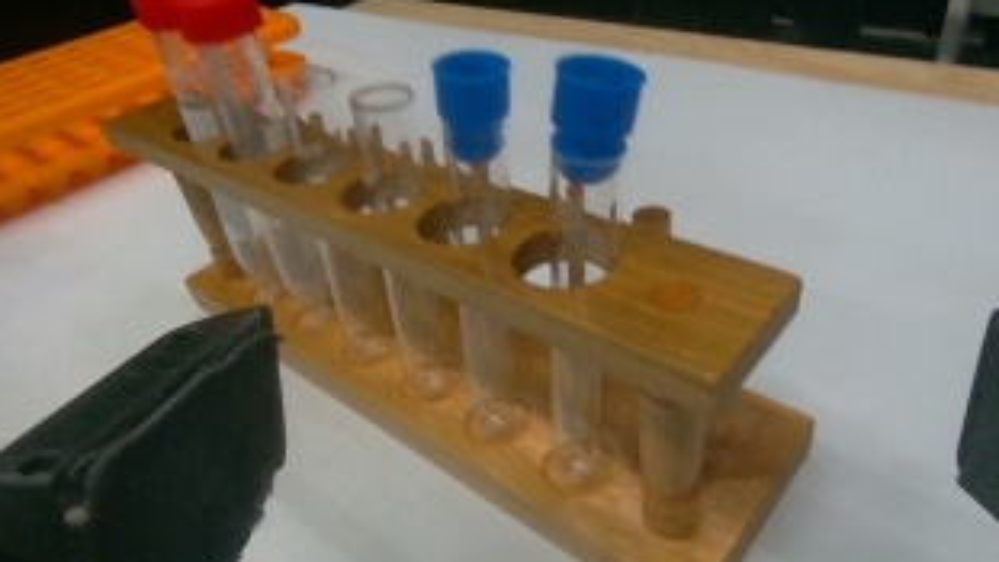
Query: Would it be wrong to say the part of the wooden rack at pixel (679, 319) is in the left half of the picture?
Result: yes
Query: Which way should the wooden rack at pixel (679, 319) be pushed to move it toward the nearest side edge of the photo, right or left?
Result: right
